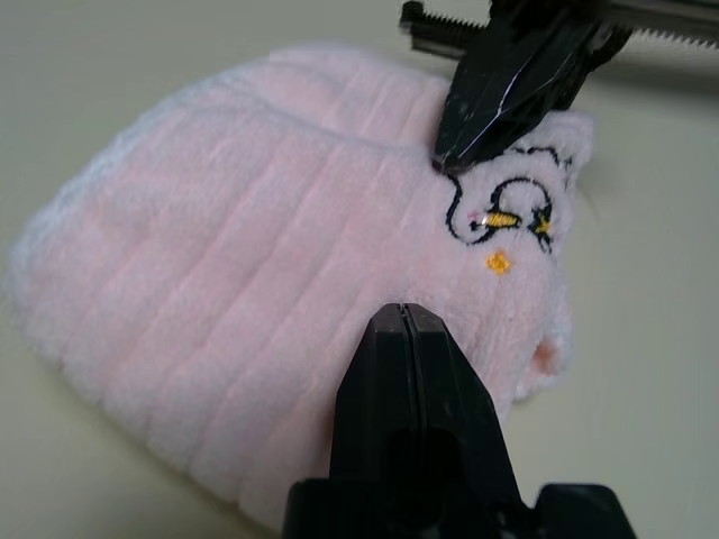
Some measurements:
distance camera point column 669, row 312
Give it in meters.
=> about 0.150 m
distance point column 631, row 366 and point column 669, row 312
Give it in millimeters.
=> about 29 mm
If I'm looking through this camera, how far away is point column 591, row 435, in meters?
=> about 0.124 m
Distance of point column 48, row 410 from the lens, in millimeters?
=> about 127 mm
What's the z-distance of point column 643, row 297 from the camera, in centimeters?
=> about 15.4 cm
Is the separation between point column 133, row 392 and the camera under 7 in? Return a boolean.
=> true
